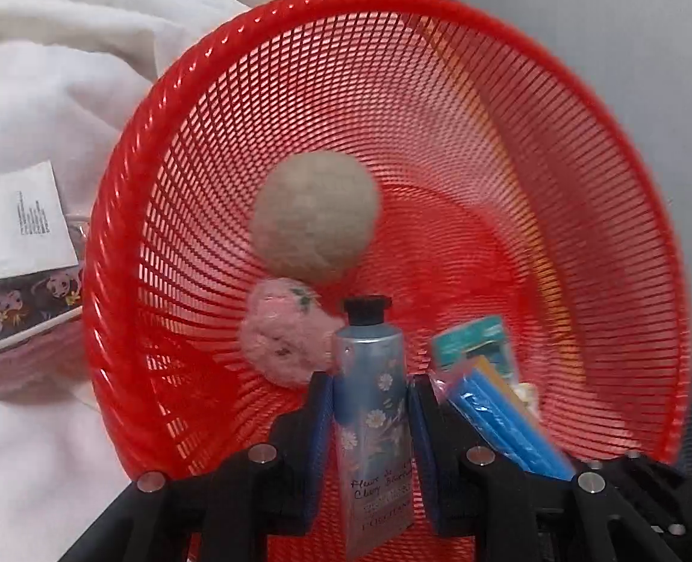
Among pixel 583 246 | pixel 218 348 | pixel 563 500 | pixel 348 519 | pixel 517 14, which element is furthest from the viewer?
pixel 517 14

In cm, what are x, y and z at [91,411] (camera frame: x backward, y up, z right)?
(-12.4, -5.5, -11.0)

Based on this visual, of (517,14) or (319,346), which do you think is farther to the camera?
(517,14)

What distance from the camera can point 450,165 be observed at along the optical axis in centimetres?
26.2

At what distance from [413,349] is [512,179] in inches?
5.93

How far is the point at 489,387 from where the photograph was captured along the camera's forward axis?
0.519 ft

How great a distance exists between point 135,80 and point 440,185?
0.233 metres

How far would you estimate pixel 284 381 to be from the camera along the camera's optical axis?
0.185m

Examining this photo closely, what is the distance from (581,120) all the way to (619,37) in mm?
1078

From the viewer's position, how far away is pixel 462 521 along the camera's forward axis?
6.2cm

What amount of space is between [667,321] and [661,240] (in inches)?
2.20

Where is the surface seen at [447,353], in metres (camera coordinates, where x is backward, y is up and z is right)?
(-0.205, -0.042, 0.058)

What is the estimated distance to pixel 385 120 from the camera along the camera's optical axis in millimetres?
237

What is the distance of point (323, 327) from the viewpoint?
0.190 meters

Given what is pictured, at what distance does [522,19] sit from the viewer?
1.024 m

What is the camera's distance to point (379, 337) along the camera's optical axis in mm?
113

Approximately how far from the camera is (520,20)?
1032 mm

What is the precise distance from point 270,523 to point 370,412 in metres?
0.053

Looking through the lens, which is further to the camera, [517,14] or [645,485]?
[517,14]

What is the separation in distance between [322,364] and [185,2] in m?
0.312

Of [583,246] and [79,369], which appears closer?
[79,369]

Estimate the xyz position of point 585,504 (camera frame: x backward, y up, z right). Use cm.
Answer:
(-5.1, -4.4, 4.6)

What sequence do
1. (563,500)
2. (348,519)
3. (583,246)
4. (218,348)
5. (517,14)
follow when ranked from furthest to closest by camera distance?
1. (517,14)
2. (583,246)
3. (218,348)
4. (348,519)
5. (563,500)
